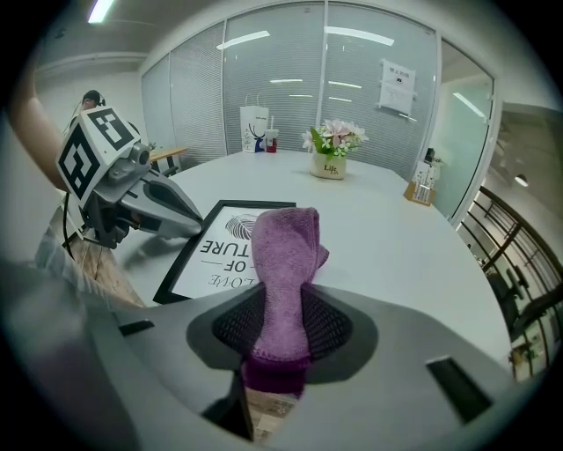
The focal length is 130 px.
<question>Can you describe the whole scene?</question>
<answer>In a bright room with glass partition walls, a gripper holds a purple cloth above a white table. A black-framed print with lettering lies on the table near a second gripper carrying black and white markers on the left. Farther back are a pot of pink and white flowers, a white bag and a bottle, and there is a dark railing off to the right.</answer>
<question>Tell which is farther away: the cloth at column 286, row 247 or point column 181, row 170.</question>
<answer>point column 181, row 170</answer>
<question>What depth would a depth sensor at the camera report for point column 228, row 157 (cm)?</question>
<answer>about 67.9 cm</answer>
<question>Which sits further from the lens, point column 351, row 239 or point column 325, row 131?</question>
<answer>point column 325, row 131</answer>
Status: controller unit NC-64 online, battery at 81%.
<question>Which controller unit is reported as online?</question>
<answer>The controller unit online is NC-64.</answer>
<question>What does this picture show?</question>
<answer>A gripper holds a purple cloth over a white table, with a black-framed print and a pot of flowers also on the table.</answer>
